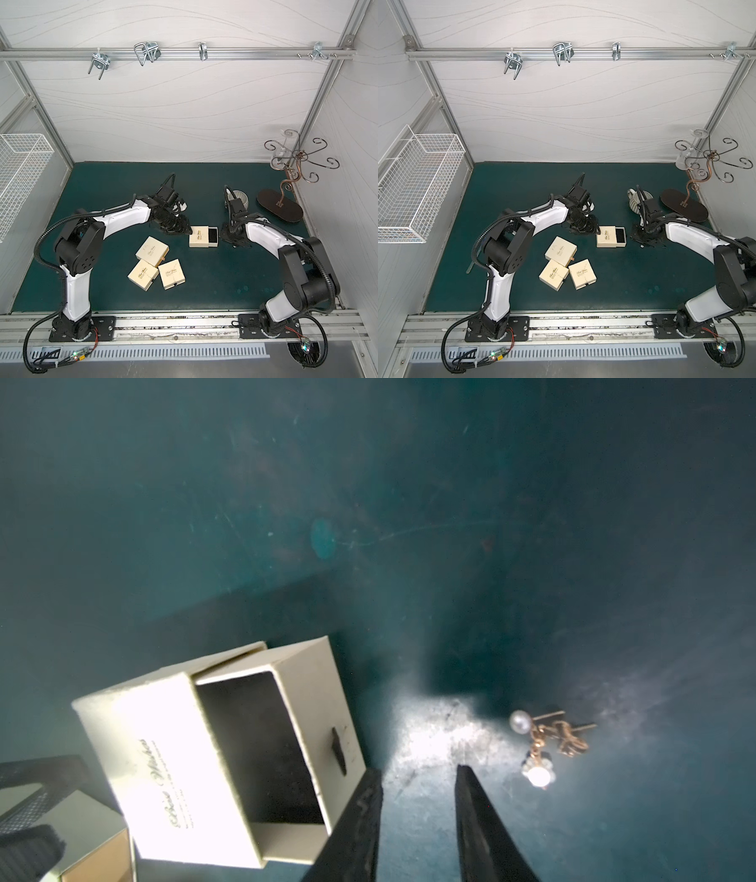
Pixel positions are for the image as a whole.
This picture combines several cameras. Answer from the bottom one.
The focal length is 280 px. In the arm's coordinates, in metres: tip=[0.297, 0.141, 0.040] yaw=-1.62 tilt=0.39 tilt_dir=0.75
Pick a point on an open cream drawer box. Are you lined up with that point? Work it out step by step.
Open cream drawer box: pixel (153, 762)
Where the gripper would land: (427, 737)
Offset right in the picture ~ -0.109 m
Offset up in the picture ~ -0.008 m
Picture right, in the arm's axes = (cos(yaw), sin(yaw)) = (cos(-1.62), sin(-1.62)) = (-0.049, -0.999)
Picture up, in the arm's axes = (-sin(yaw), cos(yaw)) = (0.999, -0.049)
Move = offset right * picture right + offset up * picture up = -0.109 * (-0.049, -0.999) + (-0.008) * (0.999, -0.049) = (-0.003, 0.109) m
Target = tip + move = (0.297, 0.141) + (-0.003, 0.109) = (0.294, 0.250) m
Distance to move = sqrt((-0.003)**2 + 0.109**2) = 0.109 m
Lined up (within 0.02 m)? 0.109 >= 0.02, so no
